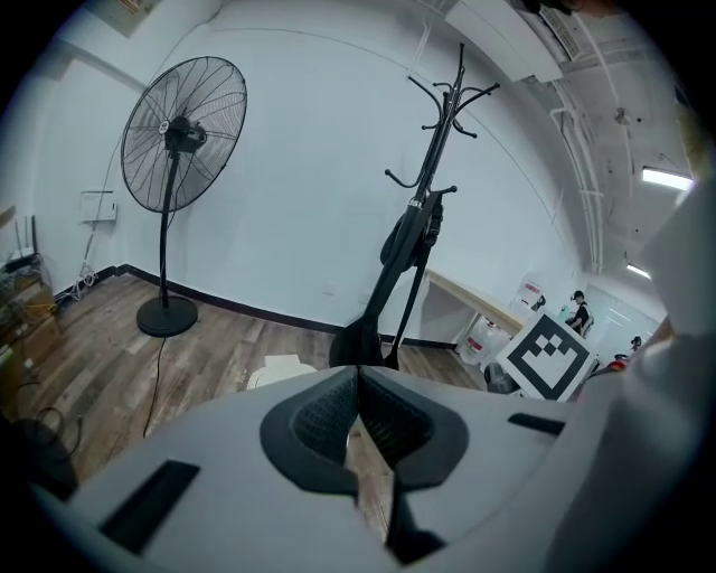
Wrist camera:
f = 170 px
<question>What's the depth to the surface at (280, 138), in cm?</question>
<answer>Approximately 81.0 cm.</answer>
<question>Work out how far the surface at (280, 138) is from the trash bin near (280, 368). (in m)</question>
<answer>Approximately 1.234 m.</answer>
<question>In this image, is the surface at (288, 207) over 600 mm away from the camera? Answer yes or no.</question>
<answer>Yes.</answer>
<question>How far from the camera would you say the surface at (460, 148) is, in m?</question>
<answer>Approximately 1.070 m.</answer>
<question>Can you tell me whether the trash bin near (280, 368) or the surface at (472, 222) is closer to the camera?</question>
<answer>The trash bin near (280, 368).</answer>
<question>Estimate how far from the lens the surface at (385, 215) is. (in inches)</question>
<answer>Approximately 45.3 in.</answer>
